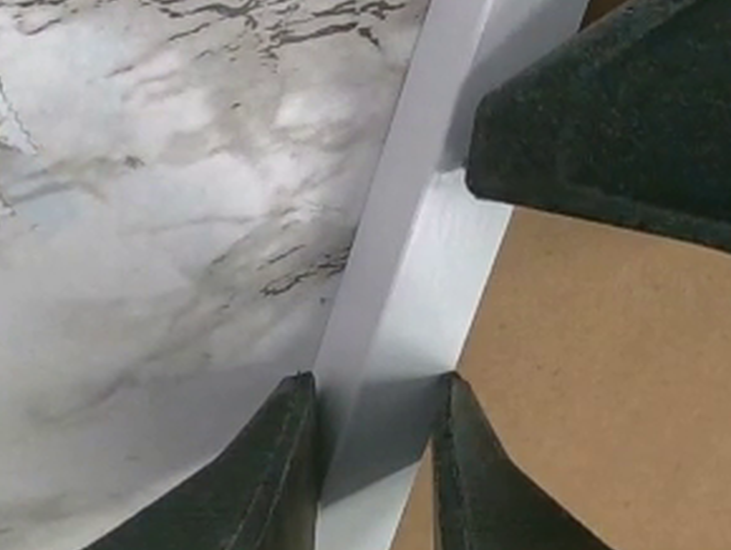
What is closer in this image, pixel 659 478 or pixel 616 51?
pixel 616 51

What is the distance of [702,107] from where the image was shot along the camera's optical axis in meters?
0.108

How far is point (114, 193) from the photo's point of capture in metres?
0.132

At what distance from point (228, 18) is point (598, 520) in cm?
11.6

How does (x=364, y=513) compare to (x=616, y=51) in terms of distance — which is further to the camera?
(x=364, y=513)

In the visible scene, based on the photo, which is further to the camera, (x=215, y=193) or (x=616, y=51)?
(x=215, y=193)

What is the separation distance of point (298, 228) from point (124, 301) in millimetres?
26

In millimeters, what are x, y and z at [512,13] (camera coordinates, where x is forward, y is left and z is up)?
(126, -19, 33)

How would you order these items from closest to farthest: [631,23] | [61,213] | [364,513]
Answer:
[631,23], [61,213], [364,513]

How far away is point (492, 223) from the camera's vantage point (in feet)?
0.454

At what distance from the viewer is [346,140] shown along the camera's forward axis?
141 millimetres

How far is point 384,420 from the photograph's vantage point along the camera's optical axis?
5.76 inches

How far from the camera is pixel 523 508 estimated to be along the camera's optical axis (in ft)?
0.305

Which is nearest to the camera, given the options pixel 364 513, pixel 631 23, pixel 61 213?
pixel 631 23

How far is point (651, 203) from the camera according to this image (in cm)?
11.2

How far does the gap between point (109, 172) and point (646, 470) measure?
0.373 feet

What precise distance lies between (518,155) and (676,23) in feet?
0.080

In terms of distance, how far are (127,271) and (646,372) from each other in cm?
9.2

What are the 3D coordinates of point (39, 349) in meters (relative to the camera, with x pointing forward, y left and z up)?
(0.137, 0.044, -0.010)

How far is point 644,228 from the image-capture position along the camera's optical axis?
0.114 m

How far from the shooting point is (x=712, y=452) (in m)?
0.190

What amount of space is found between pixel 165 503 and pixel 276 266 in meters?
0.054

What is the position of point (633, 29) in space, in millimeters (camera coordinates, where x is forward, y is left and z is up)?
(109, -30, 28)
